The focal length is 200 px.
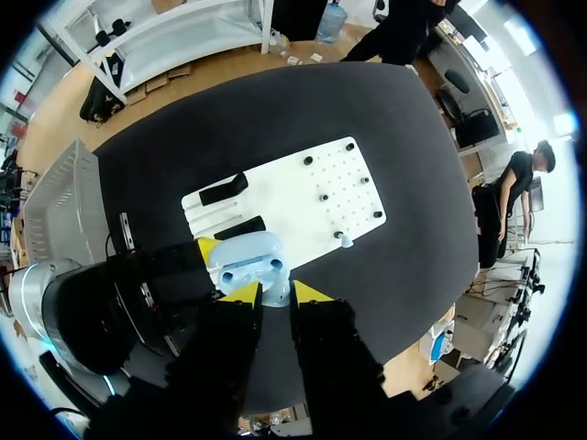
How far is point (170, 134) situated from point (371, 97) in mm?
397

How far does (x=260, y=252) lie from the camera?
115 millimetres

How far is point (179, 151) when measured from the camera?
26.9 cm

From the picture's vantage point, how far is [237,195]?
0.888 feet

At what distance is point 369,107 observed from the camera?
319 millimetres

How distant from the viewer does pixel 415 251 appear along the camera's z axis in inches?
12.41

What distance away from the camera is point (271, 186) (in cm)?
27.9

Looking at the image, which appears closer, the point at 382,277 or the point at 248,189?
the point at 248,189

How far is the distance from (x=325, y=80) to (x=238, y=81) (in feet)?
0.551

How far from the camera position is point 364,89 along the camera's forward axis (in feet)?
1.056

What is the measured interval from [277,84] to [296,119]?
8.4 cm

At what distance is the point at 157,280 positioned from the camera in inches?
9.85

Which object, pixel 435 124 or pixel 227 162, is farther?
pixel 435 124

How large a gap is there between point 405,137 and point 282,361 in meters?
0.501

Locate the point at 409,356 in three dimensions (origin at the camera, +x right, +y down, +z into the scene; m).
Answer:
(0.987, 1.106, 0.943)

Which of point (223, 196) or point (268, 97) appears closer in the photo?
point (223, 196)

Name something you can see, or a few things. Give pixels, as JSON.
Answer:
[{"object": "small light blue earbud", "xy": [278, 293]}]

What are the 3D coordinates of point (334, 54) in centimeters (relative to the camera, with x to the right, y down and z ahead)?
(42.2, -129.3, 113.4)
